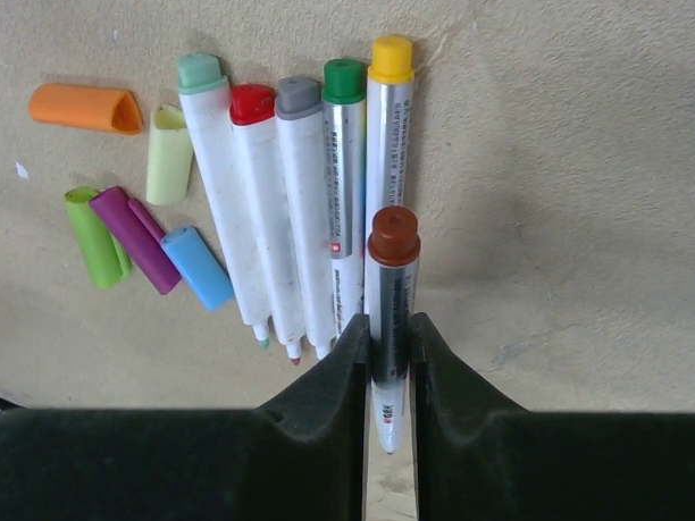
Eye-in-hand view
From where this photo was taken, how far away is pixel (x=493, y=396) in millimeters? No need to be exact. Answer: 83mm
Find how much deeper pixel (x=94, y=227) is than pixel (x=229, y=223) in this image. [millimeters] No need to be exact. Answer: 31mm
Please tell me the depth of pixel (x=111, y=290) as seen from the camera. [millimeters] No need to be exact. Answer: 222mm
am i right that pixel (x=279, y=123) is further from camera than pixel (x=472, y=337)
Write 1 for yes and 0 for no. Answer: 0
